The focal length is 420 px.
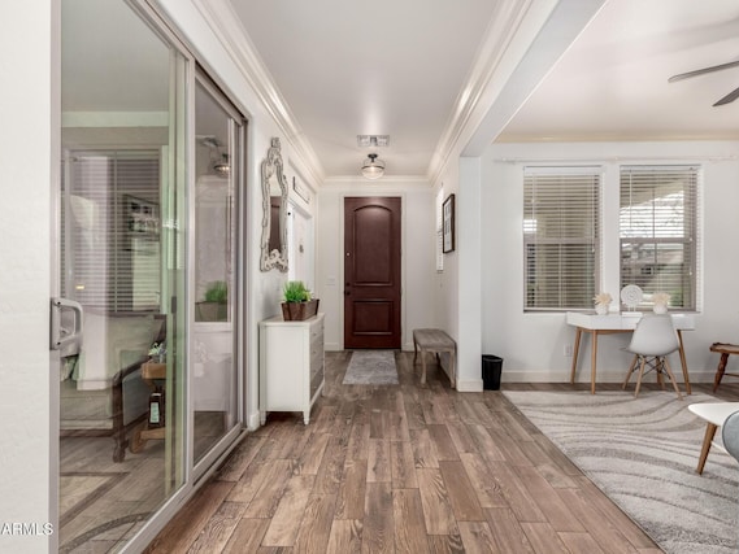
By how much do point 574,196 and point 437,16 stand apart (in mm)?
2865

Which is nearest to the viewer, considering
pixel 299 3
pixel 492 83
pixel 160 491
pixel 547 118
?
pixel 160 491

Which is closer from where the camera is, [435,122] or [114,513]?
[114,513]

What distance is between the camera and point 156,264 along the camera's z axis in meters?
1.86

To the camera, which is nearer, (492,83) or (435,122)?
(492,83)

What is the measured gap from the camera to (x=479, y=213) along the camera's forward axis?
417cm

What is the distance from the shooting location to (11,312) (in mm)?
894

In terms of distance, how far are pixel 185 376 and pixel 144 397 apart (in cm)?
32

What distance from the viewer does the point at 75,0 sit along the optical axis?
139 centimetres

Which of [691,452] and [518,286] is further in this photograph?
[518,286]

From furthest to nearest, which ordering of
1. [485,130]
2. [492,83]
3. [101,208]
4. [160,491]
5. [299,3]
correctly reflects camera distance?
1. [485,130]
2. [492,83]
3. [299,3]
4. [160,491]
5. [101,208]

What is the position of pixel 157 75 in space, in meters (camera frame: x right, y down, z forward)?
(-0.93, -0.89, 1.88)

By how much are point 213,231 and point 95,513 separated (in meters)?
1.52

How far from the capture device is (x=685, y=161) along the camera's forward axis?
14.6ft

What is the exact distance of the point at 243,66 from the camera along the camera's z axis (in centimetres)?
284

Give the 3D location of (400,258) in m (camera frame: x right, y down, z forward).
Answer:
(0.47, -0.27, 6.35)

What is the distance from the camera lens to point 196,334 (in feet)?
7.38

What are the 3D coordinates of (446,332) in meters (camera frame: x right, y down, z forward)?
(0.94, 0.69, 5.16)

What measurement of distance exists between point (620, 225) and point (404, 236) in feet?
9.35

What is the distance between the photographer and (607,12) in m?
2.45

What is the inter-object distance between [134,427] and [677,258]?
5166 mm

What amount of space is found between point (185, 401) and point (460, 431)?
1894mm

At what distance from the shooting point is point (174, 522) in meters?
1.91
